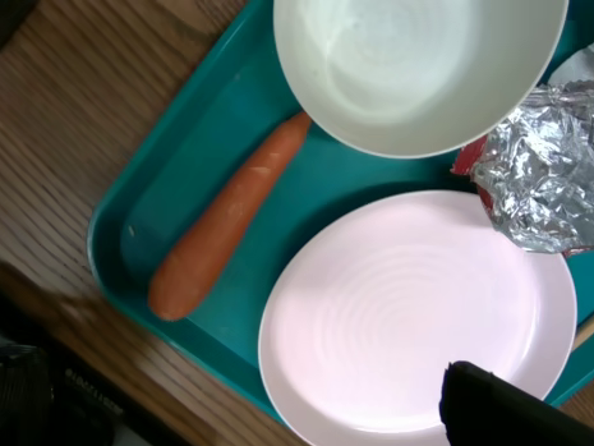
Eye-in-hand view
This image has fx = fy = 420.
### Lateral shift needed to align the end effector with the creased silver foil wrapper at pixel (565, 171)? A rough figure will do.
right: 15 centimeters

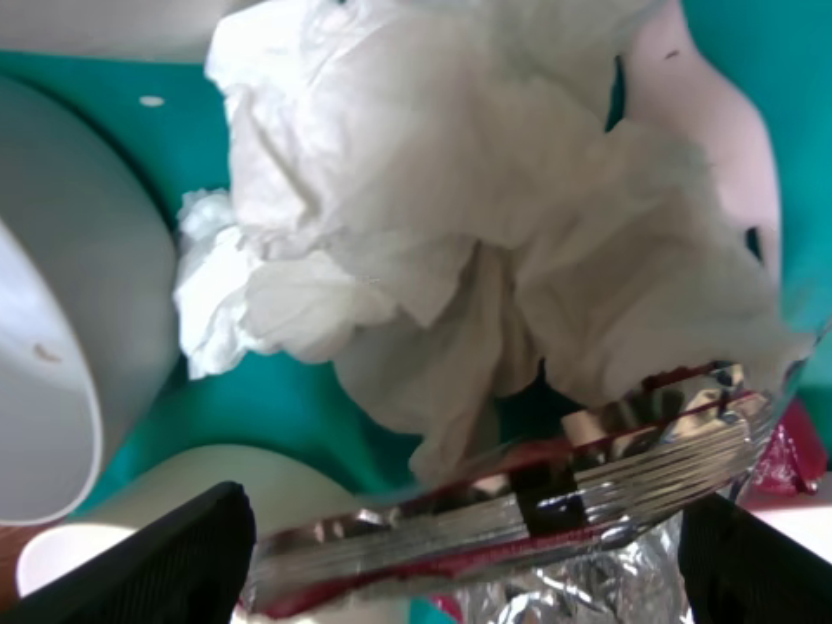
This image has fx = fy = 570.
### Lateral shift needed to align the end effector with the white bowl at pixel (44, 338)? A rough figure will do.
left: 13 centimeters

